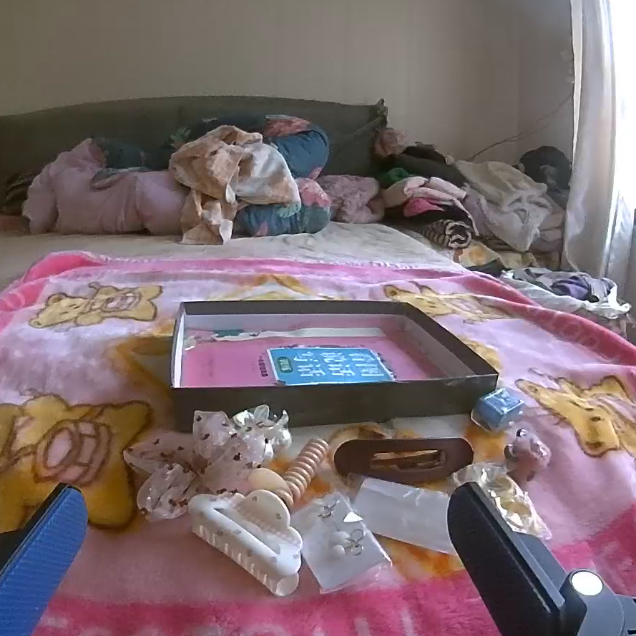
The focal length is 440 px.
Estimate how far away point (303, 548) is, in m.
0.24
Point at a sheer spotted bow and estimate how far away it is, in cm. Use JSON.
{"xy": [194, 468], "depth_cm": 27.5}
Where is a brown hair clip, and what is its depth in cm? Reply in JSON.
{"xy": [402, 457], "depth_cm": 30.4}
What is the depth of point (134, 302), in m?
0.65
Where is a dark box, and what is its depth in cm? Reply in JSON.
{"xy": [330, 403], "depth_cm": 35.6}
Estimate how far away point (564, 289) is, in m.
1.32
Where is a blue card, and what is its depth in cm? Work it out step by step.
Pixel: (323, 364)
Endpoints: (271, 366), (384, 363)
Apparent size = sqrt((384 - 271)^2 + (366 - 363)^2) = 113 px
Actual size: about 12.5 cm
Depth = focal length * actual size / apparent size = 440 * 12.5 / 113 = 48.7 cm
